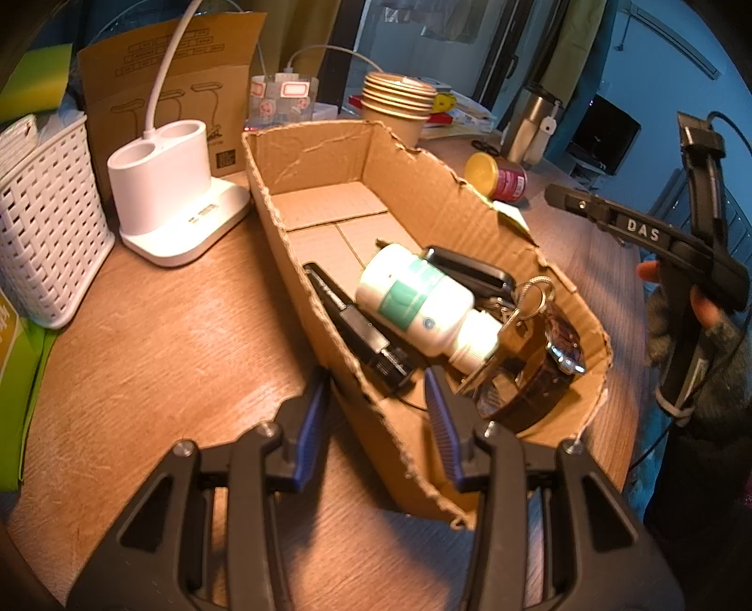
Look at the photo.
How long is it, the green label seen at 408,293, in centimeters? My estimate is 3.6cm.
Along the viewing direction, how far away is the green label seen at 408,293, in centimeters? I'd estimate 13.8cm.
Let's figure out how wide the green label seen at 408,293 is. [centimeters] Around 1.7cm, I'd say.
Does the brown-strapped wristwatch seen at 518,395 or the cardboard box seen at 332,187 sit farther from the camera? the cardboard box
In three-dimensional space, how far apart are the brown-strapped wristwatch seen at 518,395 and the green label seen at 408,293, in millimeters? Close to 69mm.
